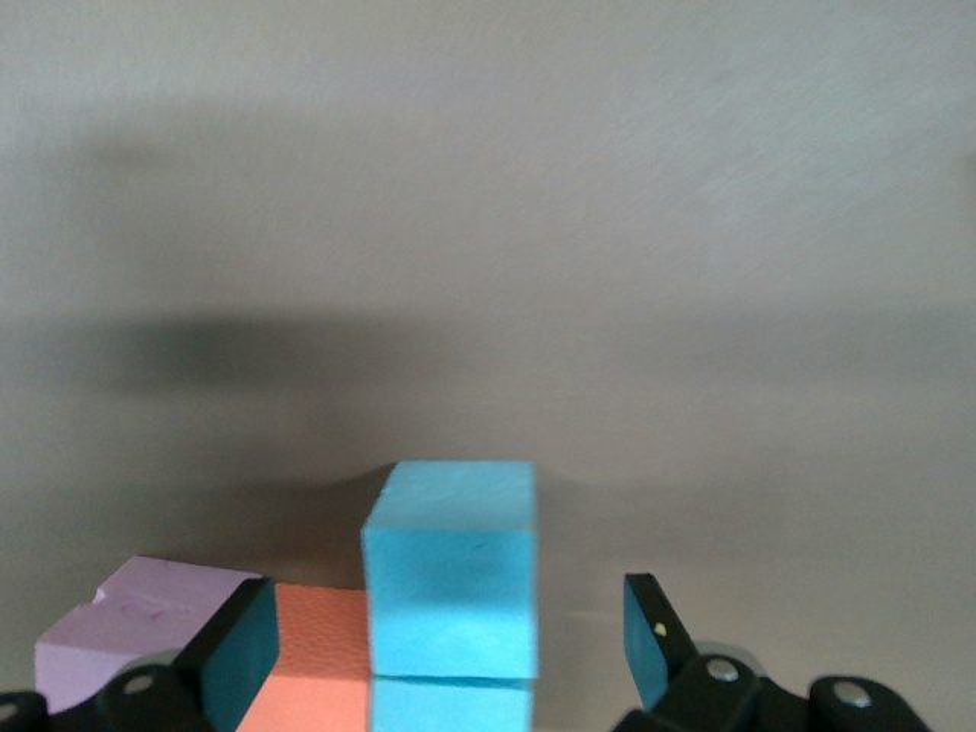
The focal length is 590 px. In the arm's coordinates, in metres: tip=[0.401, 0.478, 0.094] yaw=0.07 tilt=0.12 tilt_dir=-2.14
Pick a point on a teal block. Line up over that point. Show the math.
Teal block: pixel (449, 532)
Where the gripper would land: (464, 529)
Gap right in the picture ~ -0.005 m
Gap up in the picture ~ 0.000 m
Picture right, in the arm's axes = (cos(yaw), sin(yaw)) = (cos(0.07), sin(0.07)) = (0.998, 0.070)
Picture up, in the arm's axes = (-sin(yaw), cos(yaw)) = (-0.070, 0.998)
Move = gap right * picture right + gap up * picture up = -0.005 * (0.998, 0.070) + 0.000 * (-0.070, 0.998) = (-0.005, 0.000) m
Target = tip + move = (0.401, 0.478) + (-0.005, 0.000) = (0.396, 0.478) m
Length of the move = sqrt((-0.005)**2 + 0.000**2) = 0.005 m
Lined up to begin with (within 0.02 m)? 0.005 < 0.02, so yes
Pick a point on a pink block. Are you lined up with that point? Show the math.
Pink block: pixel (147, 610)
Where the gripper would land: (464, 529)
Gap right in the picture ~ -0.132 m
Gap up in the picture ~ -0.050 m
Picture right, in the arm's axes = (cos(yaw), sin(yaw)) = (cos(0.07), sin(0.07)) = (0.998, 0.070)
Picture up, in the arm's axes = (-sin(yaw), cos(yaw)) = (-0.070, 0.998)
Move = gap right * picture right + gap up * picture up = -0.132 * (0.998, 0.070) + (-0.050) * (-0.070, 0.998) = (-0.128, -0.059) m
Target = tip + move = (0.401, 0.478) + (-0.128, -0.059) = (0.273, 0.419) m
Length of the move = sqrt((-0.128)**2 + (-0.059)**2) = 0.141 m
Lined up (within 0.02 m)? 0.141 >= 0.02, so no
